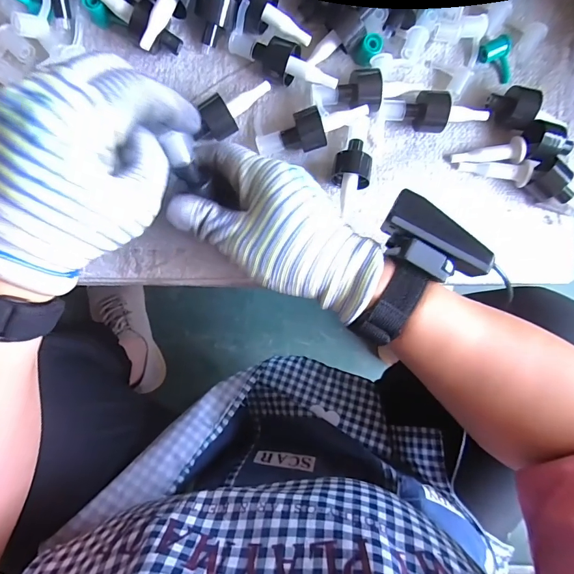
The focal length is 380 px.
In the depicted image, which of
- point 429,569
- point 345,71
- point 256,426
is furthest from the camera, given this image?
point 256,426

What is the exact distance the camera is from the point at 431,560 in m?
0.19

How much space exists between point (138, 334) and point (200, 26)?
1.578ft

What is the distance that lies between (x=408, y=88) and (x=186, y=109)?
0.625ft

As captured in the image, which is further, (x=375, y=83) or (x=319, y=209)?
(x=375, y=83)

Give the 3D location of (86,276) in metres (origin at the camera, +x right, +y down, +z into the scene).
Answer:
(-0.161, -0.008, 0.307)

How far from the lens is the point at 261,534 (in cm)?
19.8

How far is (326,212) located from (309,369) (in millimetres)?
211

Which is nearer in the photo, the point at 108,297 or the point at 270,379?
the point at 270,379

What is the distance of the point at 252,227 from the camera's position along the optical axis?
24.0 cm

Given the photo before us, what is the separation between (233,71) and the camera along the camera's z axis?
12.20 inches

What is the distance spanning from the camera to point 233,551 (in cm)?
19.3

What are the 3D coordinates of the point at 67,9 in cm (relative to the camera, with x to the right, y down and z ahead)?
(-16.2, -20.5, 28.2)

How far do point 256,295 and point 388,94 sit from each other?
464 millimetres

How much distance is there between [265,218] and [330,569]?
18.7cm

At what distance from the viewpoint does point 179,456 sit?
337 millimetres

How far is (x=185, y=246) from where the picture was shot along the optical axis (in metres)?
0.32

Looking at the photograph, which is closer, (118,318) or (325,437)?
(325,437)

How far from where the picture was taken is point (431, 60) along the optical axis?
1.048 feet

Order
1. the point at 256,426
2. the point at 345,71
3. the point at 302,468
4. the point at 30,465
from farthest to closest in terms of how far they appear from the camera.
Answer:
the point at 256,426 → the point at 302,468 → the point at 345,71 → the point at 30,465

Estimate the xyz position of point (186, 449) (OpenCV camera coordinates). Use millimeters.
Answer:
(-90, 145, 341)

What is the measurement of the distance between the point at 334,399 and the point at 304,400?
0.03 meters

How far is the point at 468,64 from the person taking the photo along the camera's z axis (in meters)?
0.32
